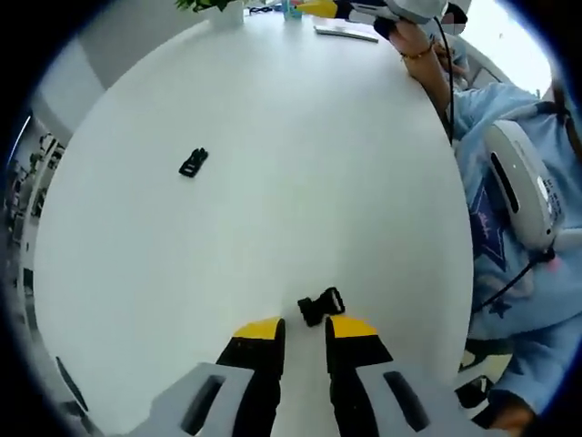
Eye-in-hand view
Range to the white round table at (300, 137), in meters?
~0.173 meters

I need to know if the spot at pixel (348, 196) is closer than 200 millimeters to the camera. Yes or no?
Yes

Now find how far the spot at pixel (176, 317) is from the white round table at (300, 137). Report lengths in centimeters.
~19.9 centimeters

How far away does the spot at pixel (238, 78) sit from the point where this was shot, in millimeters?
~213 millimeters

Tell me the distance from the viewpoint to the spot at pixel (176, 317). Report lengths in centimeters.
~12.5 centimeters

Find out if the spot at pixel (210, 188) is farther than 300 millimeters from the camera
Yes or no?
No

